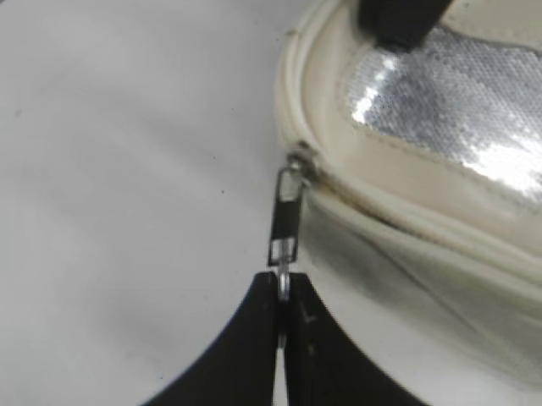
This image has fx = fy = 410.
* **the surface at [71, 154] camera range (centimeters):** 23.3
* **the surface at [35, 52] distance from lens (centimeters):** 25.4
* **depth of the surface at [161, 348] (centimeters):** 20.1
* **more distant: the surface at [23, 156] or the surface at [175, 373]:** surface at [23, 156]
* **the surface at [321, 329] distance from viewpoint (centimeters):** 8.6
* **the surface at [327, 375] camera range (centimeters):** 7.0
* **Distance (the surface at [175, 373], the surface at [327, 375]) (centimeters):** 15.0
